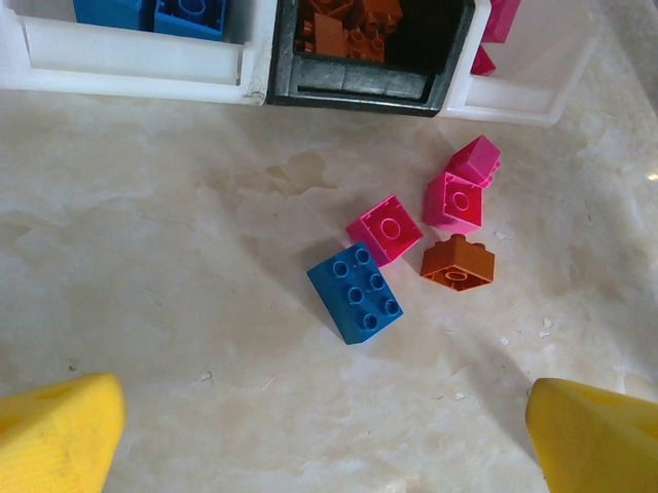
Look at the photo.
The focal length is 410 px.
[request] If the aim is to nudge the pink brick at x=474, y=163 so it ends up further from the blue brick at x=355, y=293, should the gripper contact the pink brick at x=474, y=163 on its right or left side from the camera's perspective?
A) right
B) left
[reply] B) left
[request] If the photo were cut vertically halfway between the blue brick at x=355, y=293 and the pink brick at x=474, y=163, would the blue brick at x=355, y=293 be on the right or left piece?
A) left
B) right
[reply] A) left
